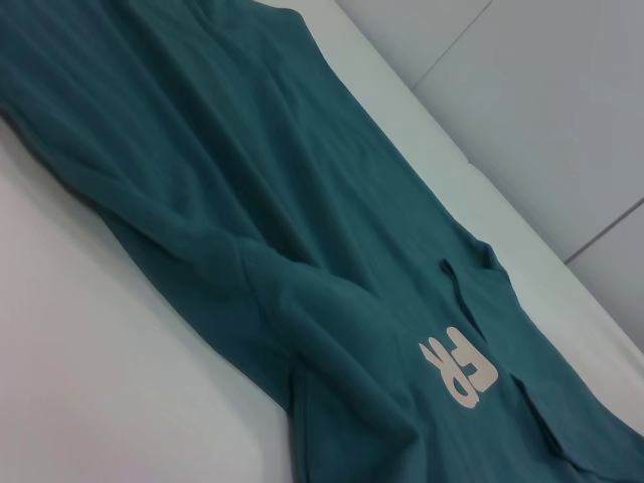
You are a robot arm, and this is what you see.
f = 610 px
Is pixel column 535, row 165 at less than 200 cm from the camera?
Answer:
Yes.
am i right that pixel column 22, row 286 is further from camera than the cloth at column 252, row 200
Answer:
No.
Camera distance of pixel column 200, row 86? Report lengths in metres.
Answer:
Approx. 0.44 m.
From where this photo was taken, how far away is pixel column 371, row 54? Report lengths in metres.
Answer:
Approx. 1.01 m.
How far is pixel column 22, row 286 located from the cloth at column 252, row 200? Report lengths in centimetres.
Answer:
Approx. 16 cm.
